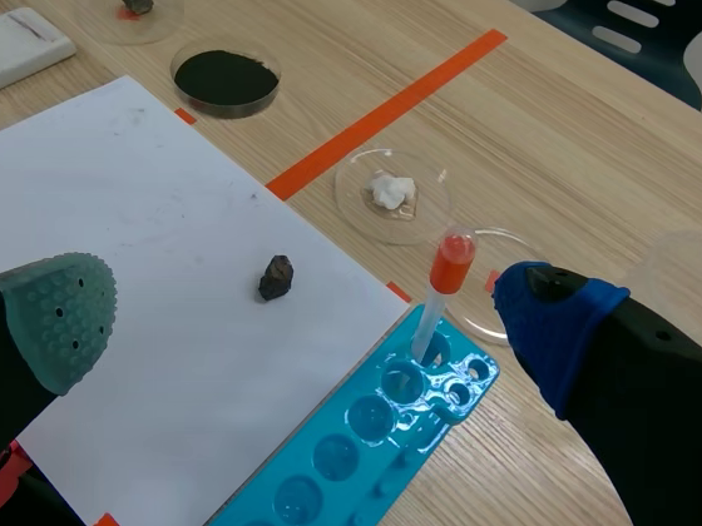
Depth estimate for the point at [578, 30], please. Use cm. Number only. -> 90.6
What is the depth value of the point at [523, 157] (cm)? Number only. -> 41.8
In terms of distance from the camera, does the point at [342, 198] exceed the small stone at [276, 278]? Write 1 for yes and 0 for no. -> 1
